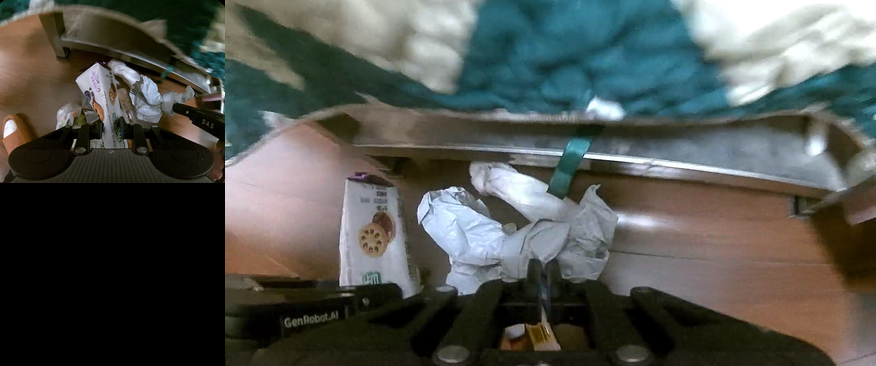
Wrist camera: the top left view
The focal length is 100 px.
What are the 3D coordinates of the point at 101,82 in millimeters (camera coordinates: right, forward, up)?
(-12, 129, 13)

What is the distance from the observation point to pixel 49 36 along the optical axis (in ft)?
0.47

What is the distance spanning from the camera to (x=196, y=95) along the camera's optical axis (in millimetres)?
358

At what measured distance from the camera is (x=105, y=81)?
0.13 metres

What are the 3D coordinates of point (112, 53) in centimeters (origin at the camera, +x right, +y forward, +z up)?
(0.2, 18.8, 7.5)

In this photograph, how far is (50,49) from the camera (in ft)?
0.80

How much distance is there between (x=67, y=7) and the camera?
77 mm

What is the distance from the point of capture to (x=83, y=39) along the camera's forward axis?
0.17 m

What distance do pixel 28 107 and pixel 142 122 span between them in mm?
322

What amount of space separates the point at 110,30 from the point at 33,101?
0.814 feet

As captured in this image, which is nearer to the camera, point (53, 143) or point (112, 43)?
point (53, 143)

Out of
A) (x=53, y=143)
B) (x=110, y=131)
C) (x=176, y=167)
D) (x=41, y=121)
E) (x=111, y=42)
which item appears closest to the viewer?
(x=176, y=167)

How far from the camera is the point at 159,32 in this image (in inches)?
3.96

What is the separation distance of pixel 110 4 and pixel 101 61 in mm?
203

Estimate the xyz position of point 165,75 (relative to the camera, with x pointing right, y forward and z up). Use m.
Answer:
(0.126, 0.219, 0.042)

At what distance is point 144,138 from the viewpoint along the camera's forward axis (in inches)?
2.82

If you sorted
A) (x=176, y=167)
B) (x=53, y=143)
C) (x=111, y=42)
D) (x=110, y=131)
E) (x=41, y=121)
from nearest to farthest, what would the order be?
(x=176, y=167) → (x=53, y=143) → (x=110, y=131) → (x=111, y=42) → (x=41, y=121)

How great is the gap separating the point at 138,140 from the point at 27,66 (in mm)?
313

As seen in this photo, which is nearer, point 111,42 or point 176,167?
point 176,167

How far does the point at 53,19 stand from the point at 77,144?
15.4 centimetres

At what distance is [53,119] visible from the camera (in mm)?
230

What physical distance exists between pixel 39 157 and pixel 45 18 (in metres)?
0.16
